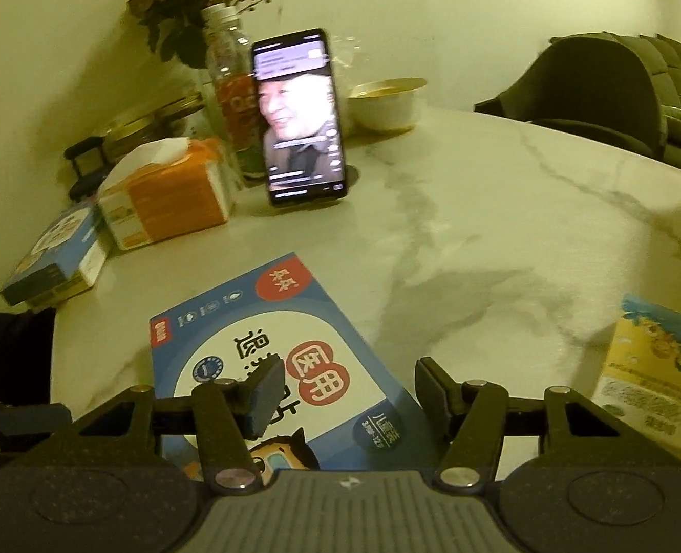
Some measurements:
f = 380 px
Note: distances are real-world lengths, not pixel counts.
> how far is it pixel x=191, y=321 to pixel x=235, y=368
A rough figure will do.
4 cm
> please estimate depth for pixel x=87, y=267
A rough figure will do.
32 cm
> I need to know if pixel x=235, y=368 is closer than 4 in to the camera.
No
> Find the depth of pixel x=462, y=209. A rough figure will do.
29 cm
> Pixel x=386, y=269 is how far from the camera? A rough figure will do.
25 cm
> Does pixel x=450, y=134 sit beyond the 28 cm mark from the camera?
Yes
